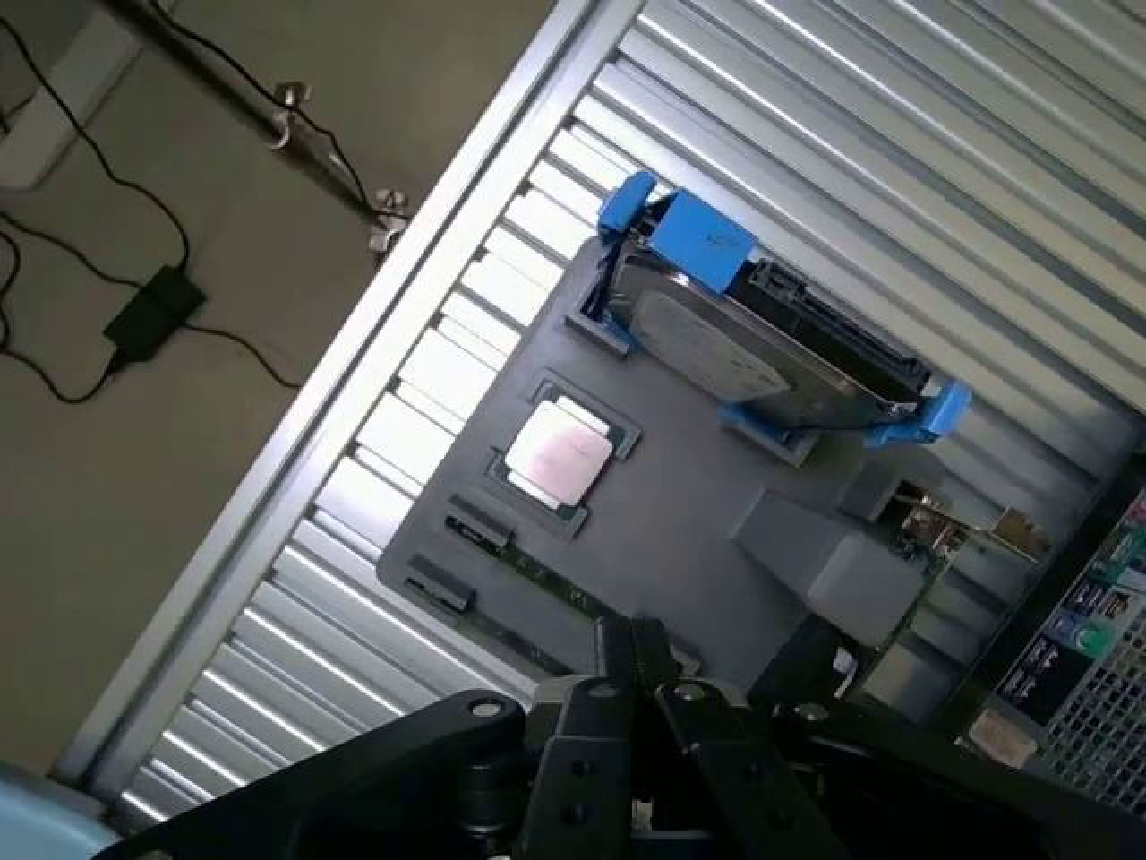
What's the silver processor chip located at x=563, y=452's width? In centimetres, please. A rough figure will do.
4 cm.
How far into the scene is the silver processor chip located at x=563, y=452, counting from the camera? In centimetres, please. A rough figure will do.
34 cm.
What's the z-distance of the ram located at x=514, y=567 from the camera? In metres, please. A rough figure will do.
0.34 m.
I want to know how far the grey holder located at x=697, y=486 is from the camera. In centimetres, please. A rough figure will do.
35 cm.
